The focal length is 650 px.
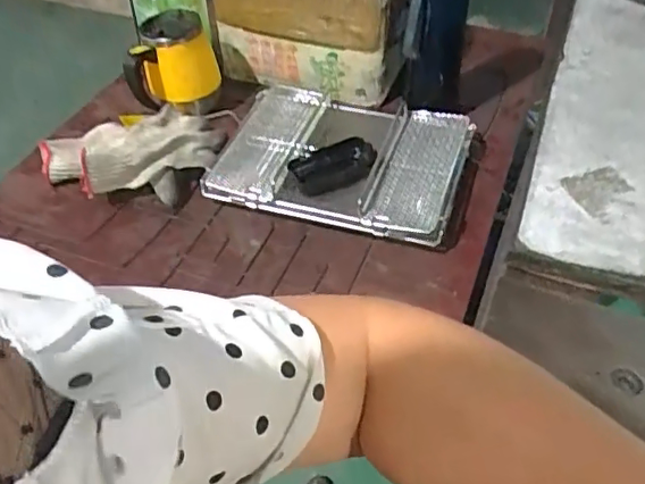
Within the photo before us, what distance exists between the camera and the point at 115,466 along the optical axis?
0.203 m

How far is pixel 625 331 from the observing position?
0.377 m

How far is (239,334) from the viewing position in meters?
0.275

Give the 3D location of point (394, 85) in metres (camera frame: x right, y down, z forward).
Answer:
(0.112, -0.242, 1.009)

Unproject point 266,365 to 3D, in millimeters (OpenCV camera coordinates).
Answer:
(-24, 52, 274)

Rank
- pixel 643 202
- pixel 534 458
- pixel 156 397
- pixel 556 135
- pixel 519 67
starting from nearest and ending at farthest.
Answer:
pixel 156 397 → pixel 534 458 → pixel 643 202 → pixel 556 135 → pixel 519 67

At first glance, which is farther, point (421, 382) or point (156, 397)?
point (421, 382)

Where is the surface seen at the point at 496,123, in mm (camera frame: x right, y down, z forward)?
(261, -178, 974)

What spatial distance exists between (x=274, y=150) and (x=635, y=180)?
1.607ft

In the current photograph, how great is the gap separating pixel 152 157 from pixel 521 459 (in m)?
0.677

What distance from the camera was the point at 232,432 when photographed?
25.6 centimetres

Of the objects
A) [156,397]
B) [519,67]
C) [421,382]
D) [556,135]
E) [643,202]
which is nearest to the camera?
[156,397]

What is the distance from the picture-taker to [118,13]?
2.438m

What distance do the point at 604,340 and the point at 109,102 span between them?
88.6 cm

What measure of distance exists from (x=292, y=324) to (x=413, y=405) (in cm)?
6.6

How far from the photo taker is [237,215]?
2.754 ft

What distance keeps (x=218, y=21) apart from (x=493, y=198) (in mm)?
571

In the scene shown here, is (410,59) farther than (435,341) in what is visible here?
Yes

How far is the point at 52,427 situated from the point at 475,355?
18.2 cm

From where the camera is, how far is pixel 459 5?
869mm

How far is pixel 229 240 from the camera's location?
0.790m

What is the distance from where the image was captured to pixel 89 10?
265.8 centimetres

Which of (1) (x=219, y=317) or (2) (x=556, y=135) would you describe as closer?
(1) (x=219, y=317)
